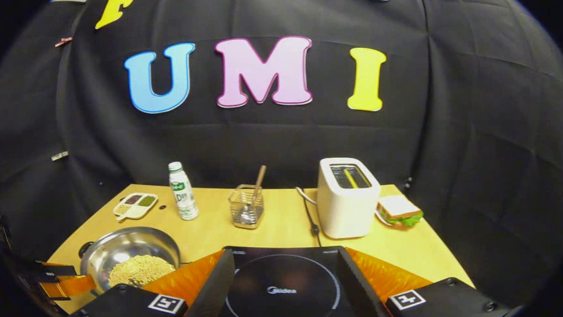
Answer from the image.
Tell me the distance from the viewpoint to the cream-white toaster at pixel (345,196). 44.7 cm
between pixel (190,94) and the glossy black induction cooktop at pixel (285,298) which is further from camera Pixel (190,94)
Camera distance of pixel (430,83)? 80.6 cm
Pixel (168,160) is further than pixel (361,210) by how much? 41.5 cm
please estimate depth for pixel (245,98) 81.0 cm
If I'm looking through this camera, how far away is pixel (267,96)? 82.0 cm
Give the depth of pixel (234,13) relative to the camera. 67.7 cm
